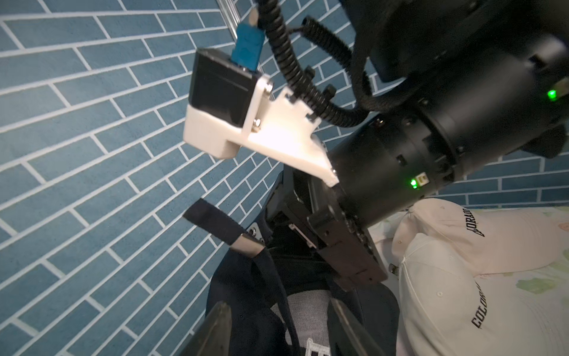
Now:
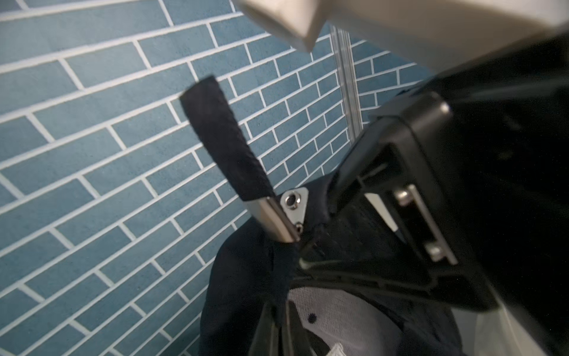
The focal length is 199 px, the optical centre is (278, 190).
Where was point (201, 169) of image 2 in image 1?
[163, 228]
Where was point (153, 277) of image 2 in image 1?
[126, 344]
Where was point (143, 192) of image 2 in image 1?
[108, 262]
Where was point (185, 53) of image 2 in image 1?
[137, 135]
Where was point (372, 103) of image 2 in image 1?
hidden
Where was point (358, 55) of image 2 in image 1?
hidden
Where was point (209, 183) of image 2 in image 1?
[172, 238]
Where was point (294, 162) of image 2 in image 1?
[249, 203]
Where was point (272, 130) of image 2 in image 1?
[224, 180]
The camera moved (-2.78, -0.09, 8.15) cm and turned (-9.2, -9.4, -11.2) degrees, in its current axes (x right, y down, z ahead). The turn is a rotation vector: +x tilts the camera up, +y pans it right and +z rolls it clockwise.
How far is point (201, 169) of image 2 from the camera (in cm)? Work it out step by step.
Match in image 1: (163, 228)
Lens distortion: small
Without the rotation = (163, 228) rotated by (9.2, 9.4, 11.2) degrees = (202, 176)
Shift in y = 176 − 169 = 7 px, too small to triangulate
Depth ≈ 39.0 cm
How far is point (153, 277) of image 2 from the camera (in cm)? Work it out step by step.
Match in image 1: (126, 344)
Lens distortion: small, but non-square pixels can throw off triangulation
Depth ≈ 36.6 cm
